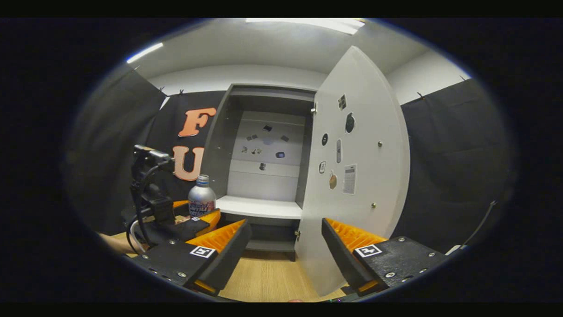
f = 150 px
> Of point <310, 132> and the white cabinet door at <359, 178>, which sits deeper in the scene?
point <310, 132>
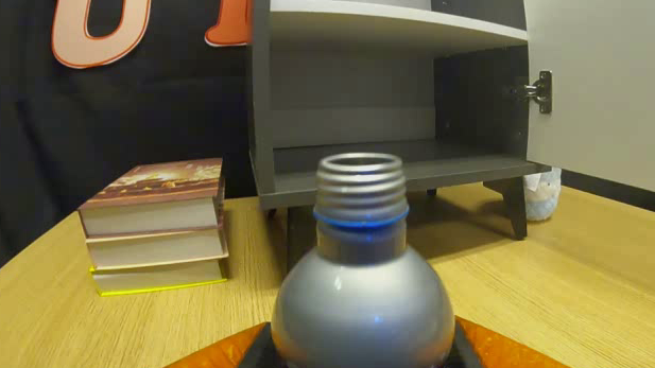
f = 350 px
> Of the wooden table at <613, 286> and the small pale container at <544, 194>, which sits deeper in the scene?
the small pale container
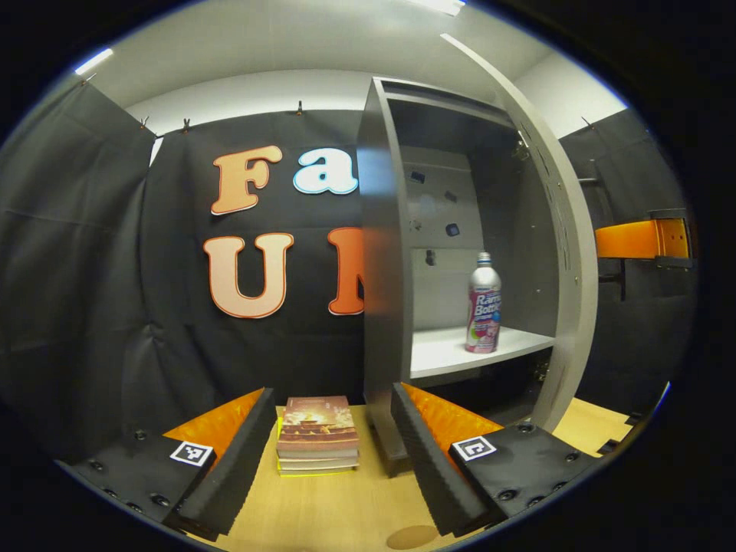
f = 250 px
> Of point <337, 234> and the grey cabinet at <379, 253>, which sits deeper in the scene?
point <337, 234>
